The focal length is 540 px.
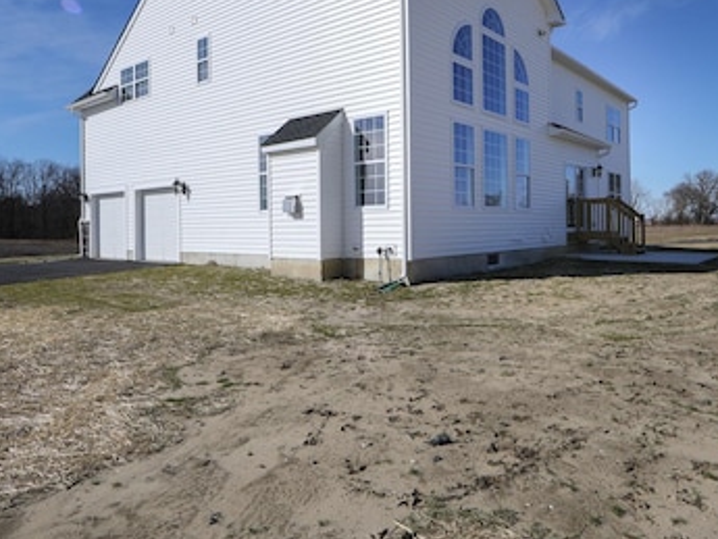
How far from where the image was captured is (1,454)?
154 inches

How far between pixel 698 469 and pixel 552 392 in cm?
156

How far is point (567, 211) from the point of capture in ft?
60.0

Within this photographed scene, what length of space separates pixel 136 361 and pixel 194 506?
3.59 metres

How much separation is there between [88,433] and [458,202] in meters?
10.5

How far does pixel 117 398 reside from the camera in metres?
5.01

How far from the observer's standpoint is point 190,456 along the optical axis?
380cm

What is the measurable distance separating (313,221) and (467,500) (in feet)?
33.6

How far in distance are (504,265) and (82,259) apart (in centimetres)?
1612

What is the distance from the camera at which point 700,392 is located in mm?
4487

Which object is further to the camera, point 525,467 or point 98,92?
point 98,92

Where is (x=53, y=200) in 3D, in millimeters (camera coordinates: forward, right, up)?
(61171, -32096, 7687)

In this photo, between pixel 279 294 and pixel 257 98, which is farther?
pixel 257 98

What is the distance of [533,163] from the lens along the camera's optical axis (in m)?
16.2

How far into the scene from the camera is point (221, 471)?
354 cm

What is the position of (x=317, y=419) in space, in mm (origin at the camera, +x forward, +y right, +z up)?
(4316, -285, -1122)

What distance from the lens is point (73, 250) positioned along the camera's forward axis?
33467 mm

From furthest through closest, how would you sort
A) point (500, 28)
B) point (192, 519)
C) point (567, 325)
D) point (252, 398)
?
point (500, 28), point (567, 325), point (252, 398), point (192, 519)

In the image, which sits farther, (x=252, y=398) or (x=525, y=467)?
(x=252, y=398)

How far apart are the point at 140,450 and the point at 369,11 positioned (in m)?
11.0

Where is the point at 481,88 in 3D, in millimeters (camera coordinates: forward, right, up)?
(13881, 3345, 4890)

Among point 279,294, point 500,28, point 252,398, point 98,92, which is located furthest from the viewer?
point 98,92

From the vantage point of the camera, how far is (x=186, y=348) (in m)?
6.91
